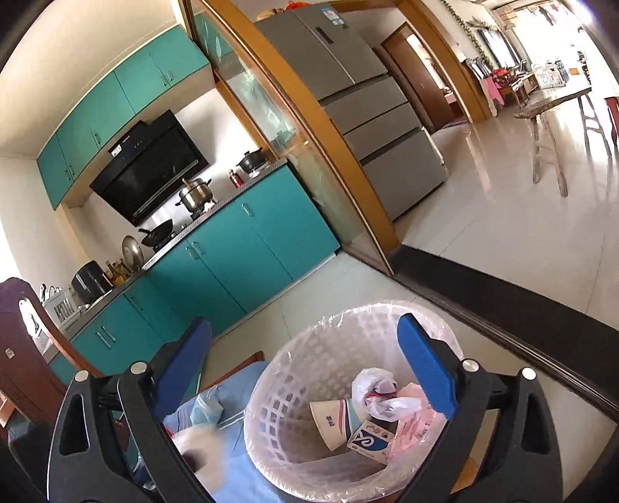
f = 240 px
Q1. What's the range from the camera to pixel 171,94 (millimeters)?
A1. 1330

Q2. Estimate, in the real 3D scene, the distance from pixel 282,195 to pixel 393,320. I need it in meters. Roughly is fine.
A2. 1.34

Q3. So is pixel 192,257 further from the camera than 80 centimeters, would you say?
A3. yes

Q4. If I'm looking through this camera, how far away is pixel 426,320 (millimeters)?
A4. 248

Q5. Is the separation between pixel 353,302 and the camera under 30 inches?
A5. no

